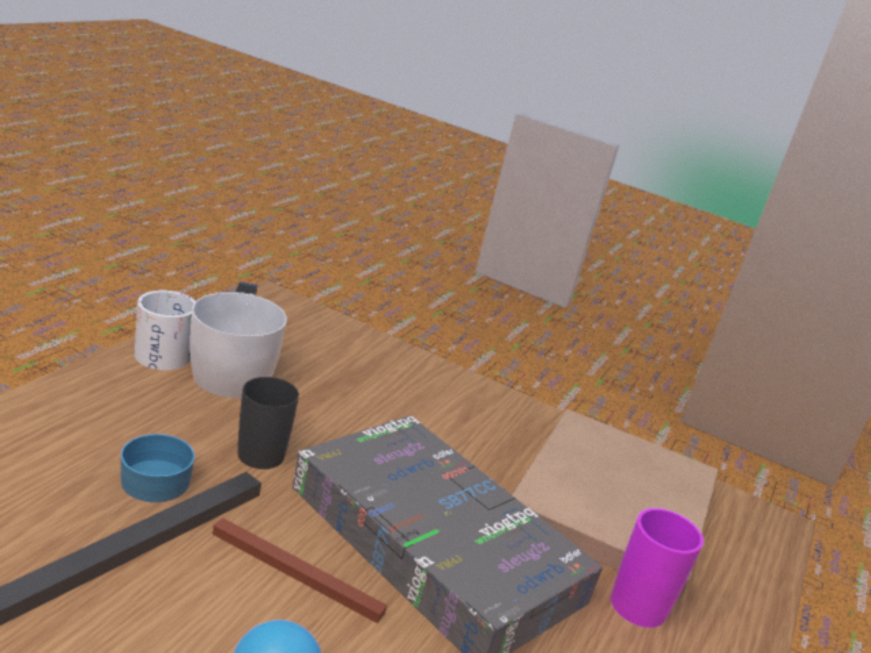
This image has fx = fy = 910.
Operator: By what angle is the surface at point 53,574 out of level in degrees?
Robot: 1
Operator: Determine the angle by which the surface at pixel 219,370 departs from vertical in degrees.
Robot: 6
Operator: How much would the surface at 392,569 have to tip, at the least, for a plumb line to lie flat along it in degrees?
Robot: 0
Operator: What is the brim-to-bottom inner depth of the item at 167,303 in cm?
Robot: 6.2
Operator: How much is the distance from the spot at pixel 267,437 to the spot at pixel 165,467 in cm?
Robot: 9.5
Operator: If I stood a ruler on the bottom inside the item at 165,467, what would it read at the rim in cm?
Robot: 2.7
